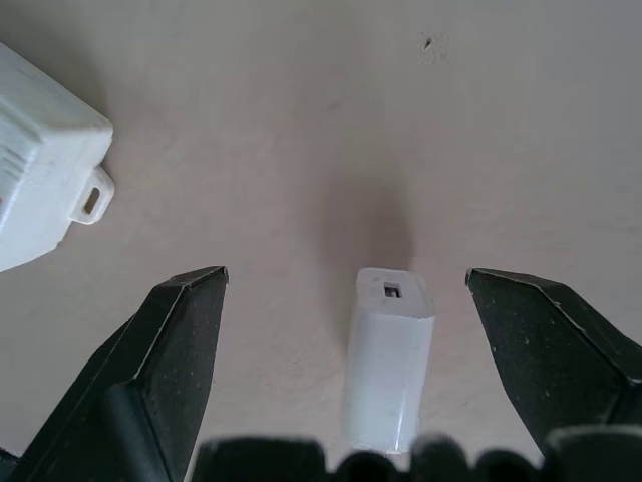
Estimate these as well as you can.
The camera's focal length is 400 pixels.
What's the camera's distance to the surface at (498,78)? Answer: 120 millimeters
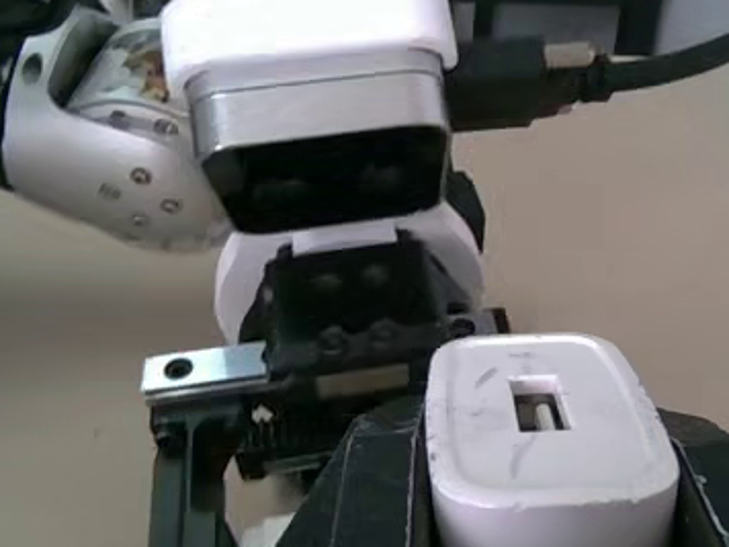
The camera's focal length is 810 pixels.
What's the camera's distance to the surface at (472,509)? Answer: 66 millimeters
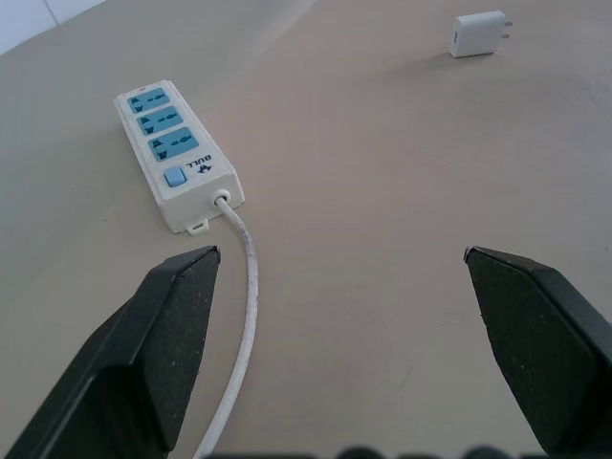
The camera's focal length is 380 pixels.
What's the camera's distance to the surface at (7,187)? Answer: 309 millimeters
